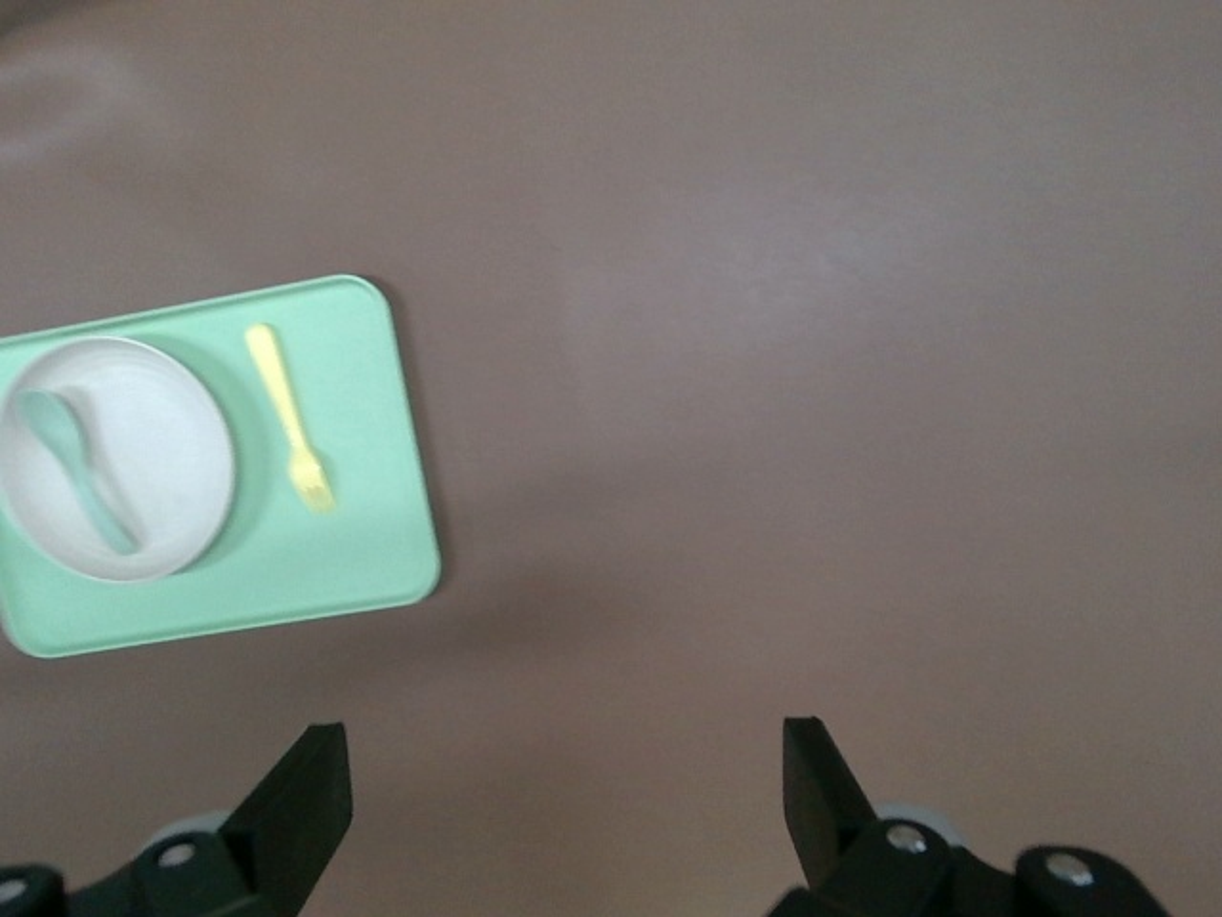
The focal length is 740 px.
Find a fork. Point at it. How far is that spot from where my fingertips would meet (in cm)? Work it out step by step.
Where the fingertips would meet: pixel (567, 730), depth: about 16.4 cm
Fork: pixel (291, 421), depth: about 58.9 cm
Forward = object depth - fingertip depth = 58.9 - 16.4 = 42.5 cm
Right of the fingertips: about -24.9 cm
Down from the fingertips: about -9.2 cm
Straight-line distance = sqrt(forward^2 + right^2 + down^2) = sqrt(42.5^2 + (-24.9)^2 + (-9.2)^2) = 50.1 cm
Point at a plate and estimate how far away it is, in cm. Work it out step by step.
Location: (172, 459)
Edges: (117, 337), (117, 581)
Span in the image = 581 - 337 = 244 px
Actual span: about 19.9 cm
Depth = focal length * actual span / span in the image = 740 * 19.9 / 244 = 60.4 cm
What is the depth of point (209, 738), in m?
0.63
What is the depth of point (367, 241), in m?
0.57
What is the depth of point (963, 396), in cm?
55.7
